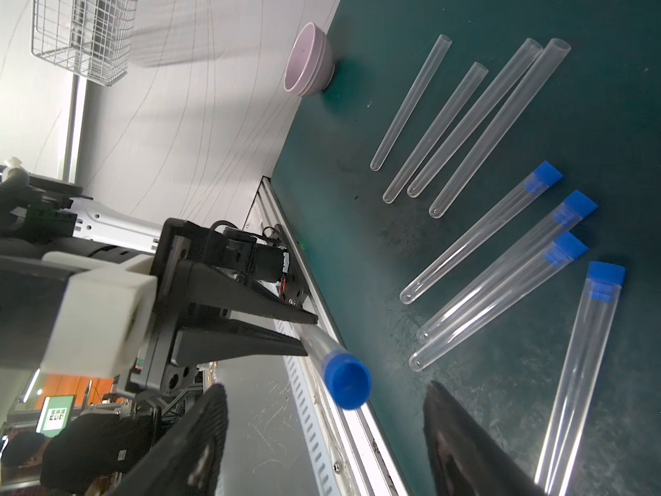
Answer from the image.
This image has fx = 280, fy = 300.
### For this image, determine the depth of pixel (397, 158). Answer in centimetres.
About 34cm.

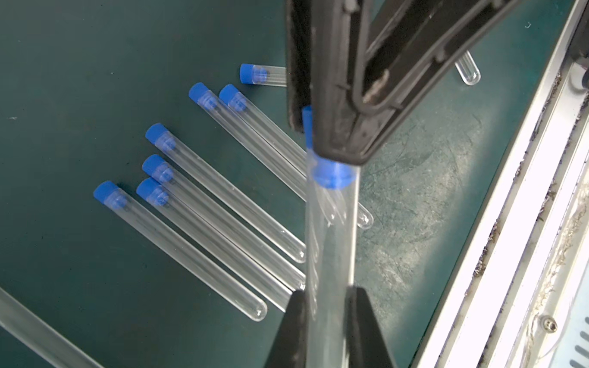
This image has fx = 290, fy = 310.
### For this image, determine the depth of pixel (471, 182). Answer in centimetres.
About 23cm.

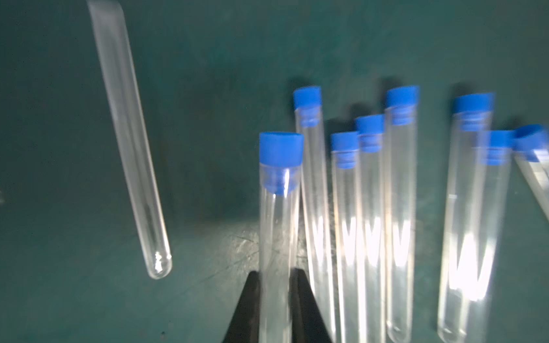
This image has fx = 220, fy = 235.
### For this image, determine the depth of pixel (350, 82). Answer in centimetres.
About 13cm.

